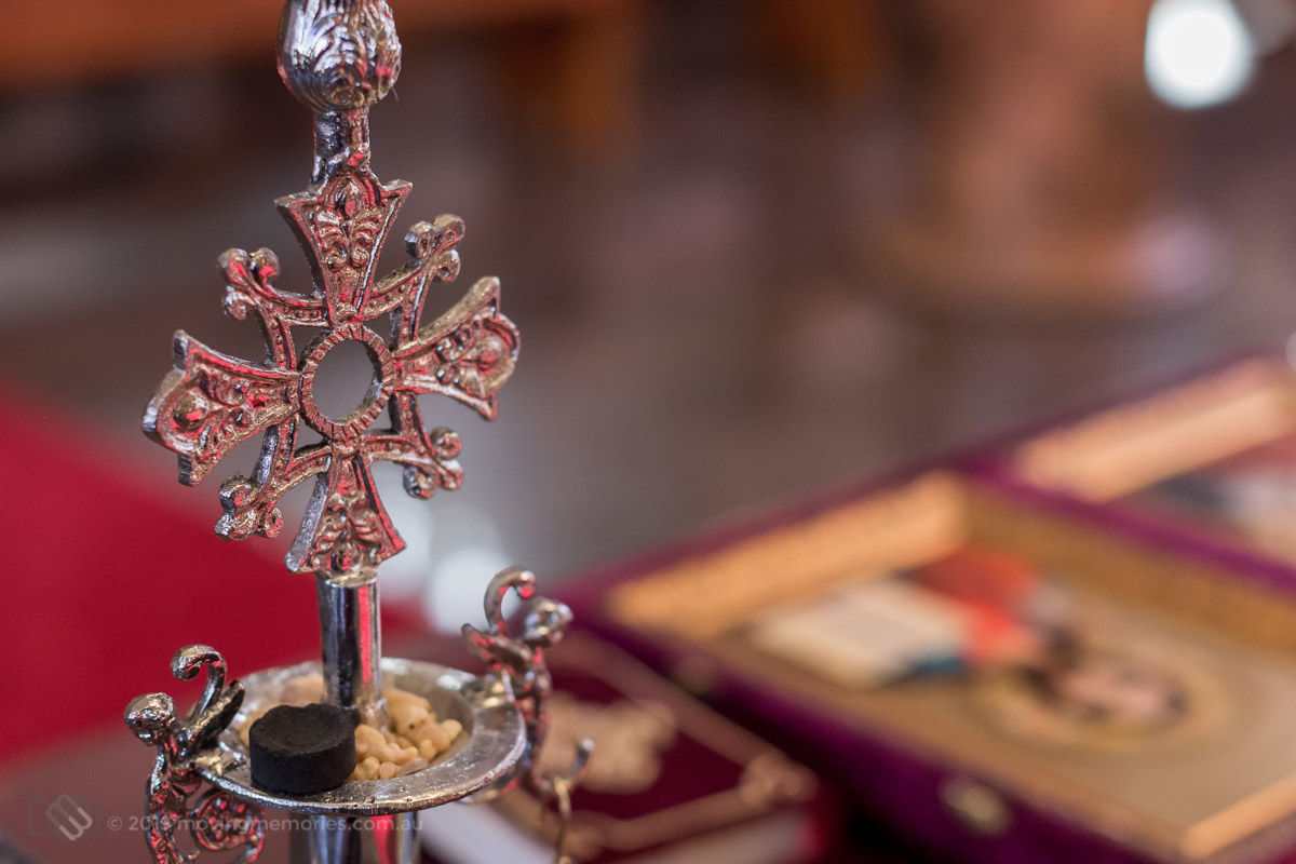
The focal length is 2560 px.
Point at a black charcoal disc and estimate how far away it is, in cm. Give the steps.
Pixel: (302, 748)
Edges: (252, 758), (354, 739)
Span in the image = sqrt((354 - 252)^2 + (758 - 739)^2) = 104 px
Physical span ≈ 3.2 cm
Distance = focal length * physical span / span in the image = 2560 * 3.2 / 104 = 78.8 cm
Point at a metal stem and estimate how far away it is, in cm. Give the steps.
Pixel: (352, 643)
Edges: (343, 577), (362, 720)
Span in the image = sqrt((362 - 343)^2 + (720 - 577)^2) = 144 px
Physical span ≈ 4.7 cm
Distance = focal length * physical span / span in the image = 2560 * 4.7 / 144 = 83.6 cm
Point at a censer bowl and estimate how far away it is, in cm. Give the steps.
Pixel: (403, 792)
Edges: (201, 768), (525, 729)
Span in the image = sqrt((525 - 201)^2 + (768 - 729)^2) = 326 px
Physical span ≈ 10.5 cm
Distance = focal length * physical span / span in the image = 2560 * 10.5 / 326 = 82.5 cm
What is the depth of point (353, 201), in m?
0.793
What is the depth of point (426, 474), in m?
0.840
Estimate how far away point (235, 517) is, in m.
0.784
